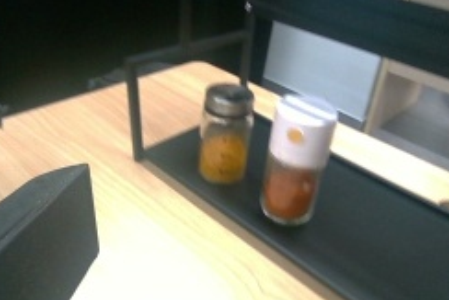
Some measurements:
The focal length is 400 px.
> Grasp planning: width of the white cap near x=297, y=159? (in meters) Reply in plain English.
To grasp the white cap near x=297, y=159, the gripper must open about 0.054 m.
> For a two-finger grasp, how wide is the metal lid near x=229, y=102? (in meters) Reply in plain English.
The metal lid near x=229, y=102 has a width of 0.050 m.
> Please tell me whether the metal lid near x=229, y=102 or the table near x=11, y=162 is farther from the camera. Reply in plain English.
Checking the metal lid near x=229, y=102 against the table near x=11, y=162, the farther from the camera turns out to be the table.
